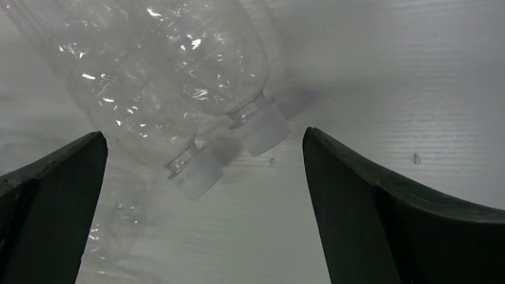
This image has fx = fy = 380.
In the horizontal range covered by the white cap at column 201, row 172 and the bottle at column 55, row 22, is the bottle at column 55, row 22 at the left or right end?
Left
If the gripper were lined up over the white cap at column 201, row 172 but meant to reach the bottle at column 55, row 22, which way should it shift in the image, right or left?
Left
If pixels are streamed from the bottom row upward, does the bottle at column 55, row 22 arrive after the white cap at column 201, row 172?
Yes
